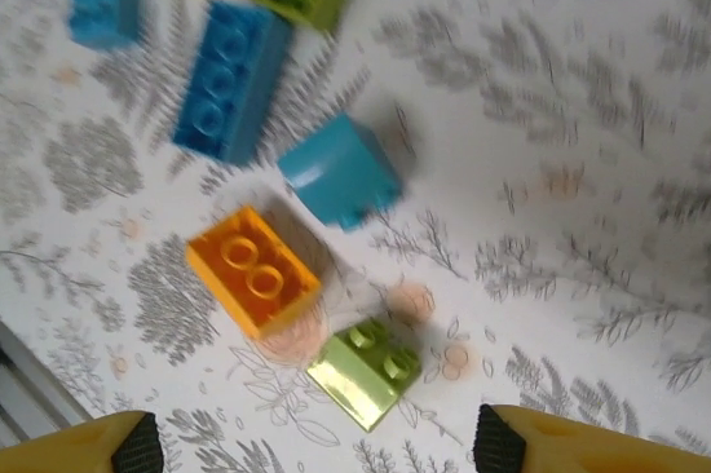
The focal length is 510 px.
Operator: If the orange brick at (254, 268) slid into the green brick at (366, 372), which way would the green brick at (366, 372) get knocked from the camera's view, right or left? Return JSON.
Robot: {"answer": "right"}
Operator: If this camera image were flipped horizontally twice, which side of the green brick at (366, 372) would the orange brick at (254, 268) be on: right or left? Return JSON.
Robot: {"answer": "left"}
